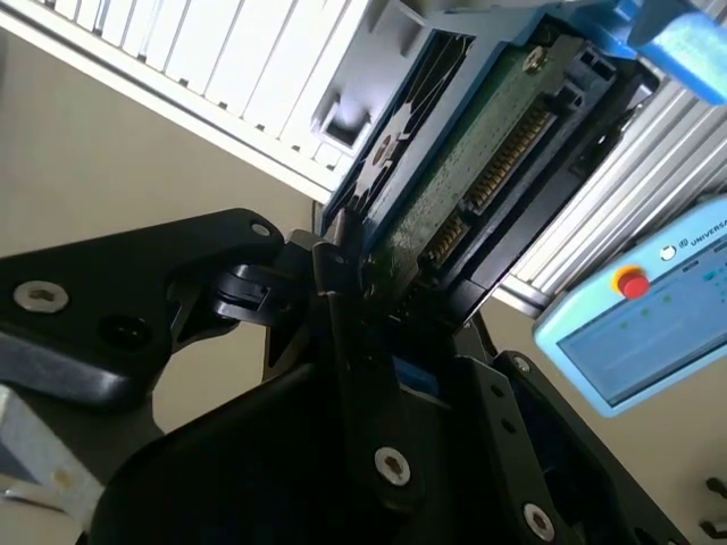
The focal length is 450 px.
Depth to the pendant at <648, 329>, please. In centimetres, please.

approximately 54.4 cm

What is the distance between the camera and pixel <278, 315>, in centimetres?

approximately 10.5 cm

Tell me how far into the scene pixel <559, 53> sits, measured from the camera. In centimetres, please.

approximately 8.7 cm

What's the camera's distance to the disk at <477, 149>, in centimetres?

approximately 10.0 cm

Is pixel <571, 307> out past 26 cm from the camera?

yes

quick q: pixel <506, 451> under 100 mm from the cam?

yes

